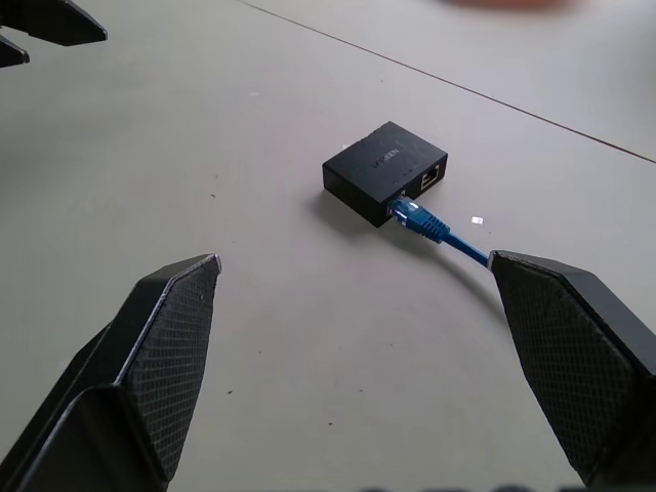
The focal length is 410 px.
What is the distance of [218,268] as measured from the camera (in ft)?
0.334

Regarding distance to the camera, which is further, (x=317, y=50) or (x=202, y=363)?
(x=317, y=50)

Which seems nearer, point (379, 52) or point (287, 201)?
point (287, 201)

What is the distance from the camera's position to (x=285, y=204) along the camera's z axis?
232 millimetres

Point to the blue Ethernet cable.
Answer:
(437, 229)

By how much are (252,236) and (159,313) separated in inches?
6.04

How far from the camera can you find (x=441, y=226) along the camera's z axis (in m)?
0.197

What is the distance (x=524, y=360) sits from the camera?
0.283ft

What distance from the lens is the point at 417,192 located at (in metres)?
0.220

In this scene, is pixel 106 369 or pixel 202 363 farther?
pixel 202 363

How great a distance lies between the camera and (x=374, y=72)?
0.310m

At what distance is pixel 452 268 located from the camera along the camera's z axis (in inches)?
7.72

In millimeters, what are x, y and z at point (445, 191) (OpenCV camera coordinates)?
(68, -31, 225)

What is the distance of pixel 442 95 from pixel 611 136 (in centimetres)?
10.7

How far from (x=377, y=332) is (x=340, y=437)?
0.049 meters

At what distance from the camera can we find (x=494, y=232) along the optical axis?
0.669 ft

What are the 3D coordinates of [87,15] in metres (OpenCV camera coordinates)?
(-0.157, -0.154, 0.267)
